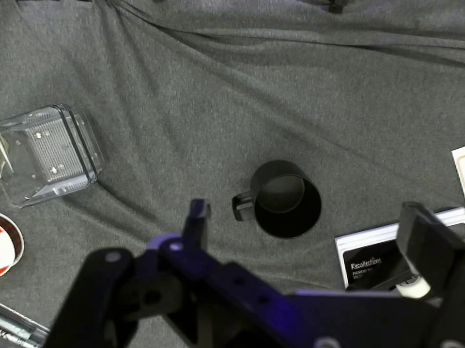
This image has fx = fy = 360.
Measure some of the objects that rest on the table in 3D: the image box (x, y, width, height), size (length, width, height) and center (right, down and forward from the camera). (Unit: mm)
black mug: [232, 160, 90, 78]; [99, 93, 96]; [63, 33, 477] mm

